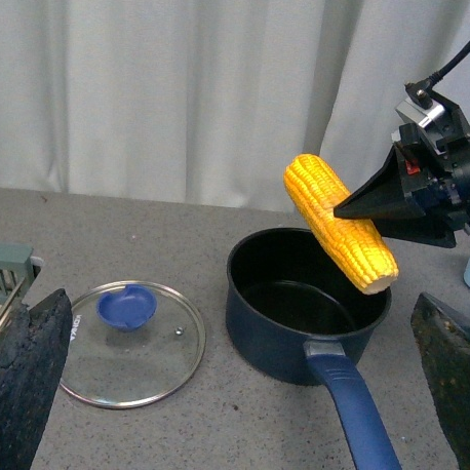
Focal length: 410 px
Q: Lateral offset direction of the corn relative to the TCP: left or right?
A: right
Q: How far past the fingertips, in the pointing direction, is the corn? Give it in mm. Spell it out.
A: one hundred ninety millimetres
